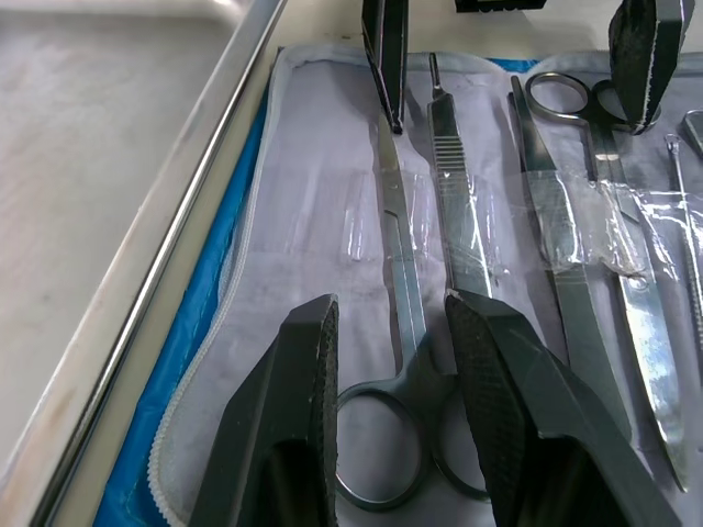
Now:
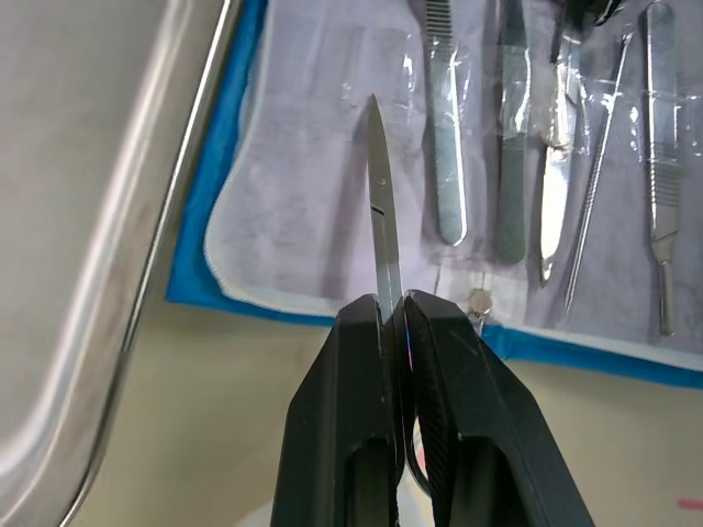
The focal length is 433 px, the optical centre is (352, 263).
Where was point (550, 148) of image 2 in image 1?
[623, 277]
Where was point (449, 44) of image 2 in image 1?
[464, 177]
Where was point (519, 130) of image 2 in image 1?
[571, 260]
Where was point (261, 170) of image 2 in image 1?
[244, 345]
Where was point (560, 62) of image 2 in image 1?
[602, 178]
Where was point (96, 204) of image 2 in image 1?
[36, 405]
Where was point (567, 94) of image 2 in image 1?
[623, 212]
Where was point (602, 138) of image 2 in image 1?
[689, 257]
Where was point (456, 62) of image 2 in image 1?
[474, 196]
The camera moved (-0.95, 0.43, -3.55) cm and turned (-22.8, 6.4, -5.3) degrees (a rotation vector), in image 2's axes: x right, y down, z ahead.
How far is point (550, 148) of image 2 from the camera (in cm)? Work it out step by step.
In image 1: (623, 277)
Lens distortion: small
With the camera's turn undone = (623, 277) rotated by (22.8, -6.4, 5.3) degrees = (578, 126)
Parallax in x = 578 - 550 = 28 px
Pixels from centre = 578 - 352 = 226 px
Depth = (focal length * move right - pixels from centre * move ahead) / parallax = (433 * (-0.95) - 226 * (-3.55)) / 28 = (-411.35 - (-802.3)) / 28 = 390.95 / 28 = 14.0 cm
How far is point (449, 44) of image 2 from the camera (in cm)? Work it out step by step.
In image 1: (464, 177)
Lens distortion: small
With the camera's turn undone = (464, 177) rotated by (22.8, -6.4, 5.3) degrees = (445, -13)
Parallax in y = -13 - 44 = -57 px
Pixels from centre = -13 - 263 = -276 px
Depth = (focal length * move down - pixels from centre * move ahead) / parallax = (433 * 0.43 - (-276) * (-3.55)) / (-57) = (186.19 - 979.8) / (-57) = -793.61 / (-57) = 13.9 cm
